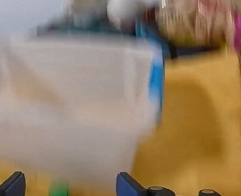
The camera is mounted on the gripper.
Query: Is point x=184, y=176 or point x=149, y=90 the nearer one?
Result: Of point x=184, y=176 and point x=149, y=90, the shallower in depth is point x=149, y=90.
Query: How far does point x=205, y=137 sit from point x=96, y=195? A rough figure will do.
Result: As the crow flies, point x=96, y=195 to point x=205, y=137 is 0.19 meters.
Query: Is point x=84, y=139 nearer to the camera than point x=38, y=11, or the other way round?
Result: In the comparison between point x=38, y=11 and point x=84, y=139, the closer to the camera is point x=84, y=139.
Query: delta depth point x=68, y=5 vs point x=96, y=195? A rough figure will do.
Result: The depth gap between point x=96, y=195 and the farther point x=68, y=5 is 0.31 meters.
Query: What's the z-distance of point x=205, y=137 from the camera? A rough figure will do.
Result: From the viewpoint of this photo, point x=205, y=137 is 0.34 meters away.
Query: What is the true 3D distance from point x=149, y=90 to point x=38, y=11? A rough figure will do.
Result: The actual distance between point x=149, y=90 and point x=38, y=11 is close to 0.71 meters.
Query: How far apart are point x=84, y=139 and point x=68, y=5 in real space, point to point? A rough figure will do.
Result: The segment joining point x=84, y=139 and point x=68, y=5 has a length of 0.47 meters.
